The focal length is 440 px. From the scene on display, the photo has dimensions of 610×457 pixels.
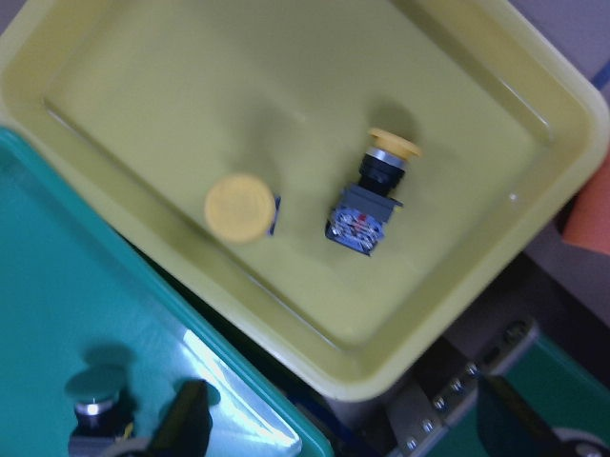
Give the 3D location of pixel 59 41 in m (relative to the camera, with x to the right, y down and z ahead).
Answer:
(-0.157, -0.119, 0.281)

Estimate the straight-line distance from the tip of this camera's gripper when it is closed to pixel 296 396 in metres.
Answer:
0.18

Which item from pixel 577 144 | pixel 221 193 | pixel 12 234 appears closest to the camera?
pixel 221 193

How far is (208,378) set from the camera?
324 mm

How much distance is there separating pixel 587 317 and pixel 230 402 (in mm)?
270

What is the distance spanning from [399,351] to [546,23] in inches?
9.50

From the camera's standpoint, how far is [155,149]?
0.990ft

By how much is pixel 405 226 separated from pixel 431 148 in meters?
0.06

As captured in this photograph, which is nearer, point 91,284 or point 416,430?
point 416,430

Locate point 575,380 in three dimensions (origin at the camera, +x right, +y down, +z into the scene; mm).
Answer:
(158, 89, 259)

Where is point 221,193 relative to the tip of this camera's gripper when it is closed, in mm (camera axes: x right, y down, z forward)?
(-61, -78, 98)

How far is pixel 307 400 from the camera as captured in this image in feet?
1.09

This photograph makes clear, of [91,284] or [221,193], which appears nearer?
[221,193]

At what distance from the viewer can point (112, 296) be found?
1.026 ft

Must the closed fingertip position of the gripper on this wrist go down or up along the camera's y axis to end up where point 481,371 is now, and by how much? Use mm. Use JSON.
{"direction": "down", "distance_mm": 28}

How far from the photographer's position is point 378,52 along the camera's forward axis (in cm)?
29.5

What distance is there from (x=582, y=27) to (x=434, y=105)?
11.3 centimetres

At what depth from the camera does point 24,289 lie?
0.31m

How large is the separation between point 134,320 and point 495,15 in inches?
12.26

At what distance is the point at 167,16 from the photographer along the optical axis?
290 millimetres

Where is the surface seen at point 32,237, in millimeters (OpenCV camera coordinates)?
(-190, 6, 306)

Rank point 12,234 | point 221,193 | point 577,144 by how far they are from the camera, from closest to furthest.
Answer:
point 221,193 → point 577,144 → point 12,234

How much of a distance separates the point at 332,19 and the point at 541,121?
157 mm

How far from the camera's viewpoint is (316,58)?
0.29 meters

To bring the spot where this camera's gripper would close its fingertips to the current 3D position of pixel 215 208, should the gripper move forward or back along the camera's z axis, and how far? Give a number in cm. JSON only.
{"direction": "forward", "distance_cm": 9.8}

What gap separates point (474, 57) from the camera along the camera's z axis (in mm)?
295

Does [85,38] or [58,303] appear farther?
[58,303]
